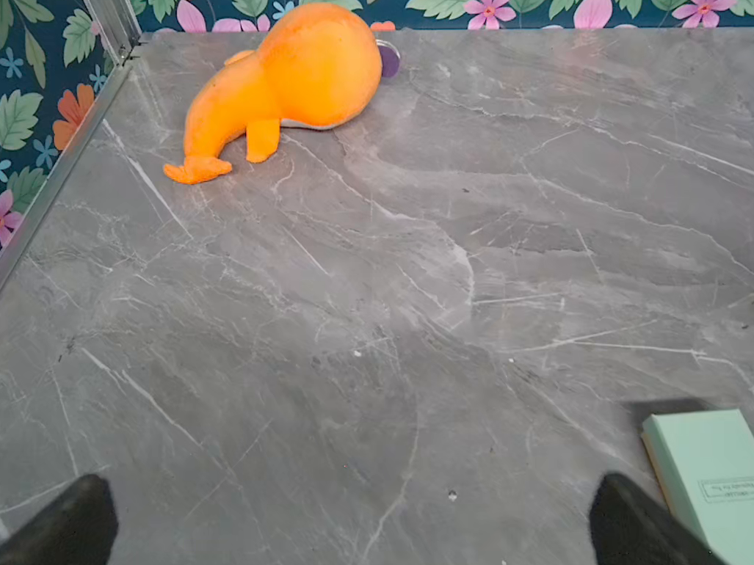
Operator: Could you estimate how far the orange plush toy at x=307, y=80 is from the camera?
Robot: 442 millimeters
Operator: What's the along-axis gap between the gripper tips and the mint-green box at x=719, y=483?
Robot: 114 millimeters
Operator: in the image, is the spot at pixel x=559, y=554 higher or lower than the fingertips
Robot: Lower
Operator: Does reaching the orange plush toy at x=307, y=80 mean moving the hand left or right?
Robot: Left
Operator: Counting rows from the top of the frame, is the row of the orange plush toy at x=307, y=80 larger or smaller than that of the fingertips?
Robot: Smaller
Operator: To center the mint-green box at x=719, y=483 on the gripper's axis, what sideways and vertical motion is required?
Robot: 192 millimeters right, 151 millimeters down
